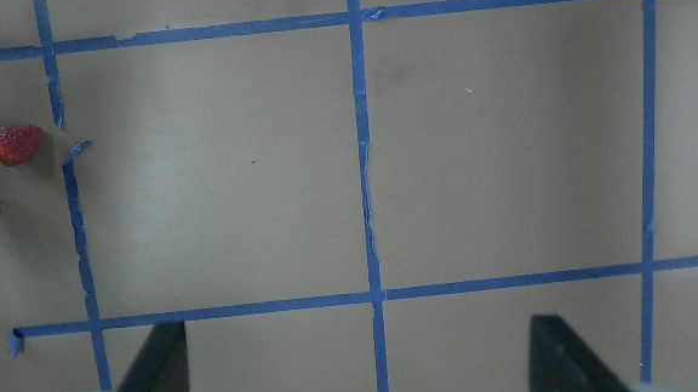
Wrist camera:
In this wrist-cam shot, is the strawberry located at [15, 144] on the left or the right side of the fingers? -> That's left.
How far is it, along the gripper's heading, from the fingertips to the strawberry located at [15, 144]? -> 0.273 m ahead.
